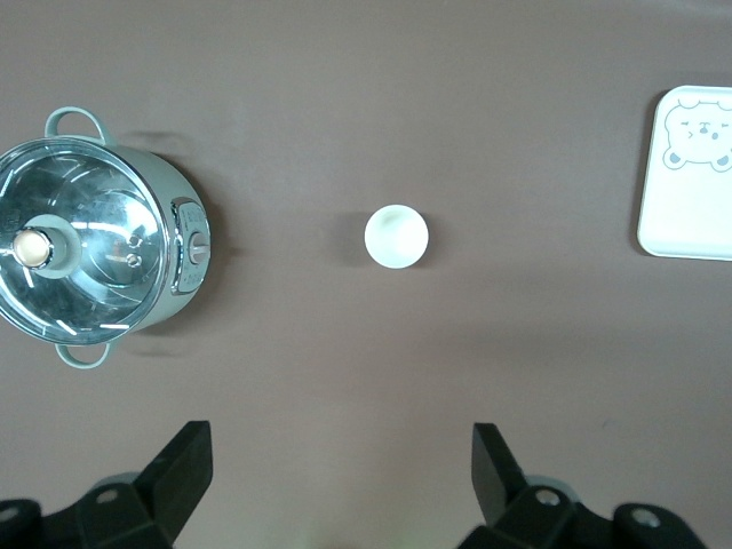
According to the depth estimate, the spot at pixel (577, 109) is 587 mm from the camera.
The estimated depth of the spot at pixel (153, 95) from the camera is 611 mm.
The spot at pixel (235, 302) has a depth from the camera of 648 mm.
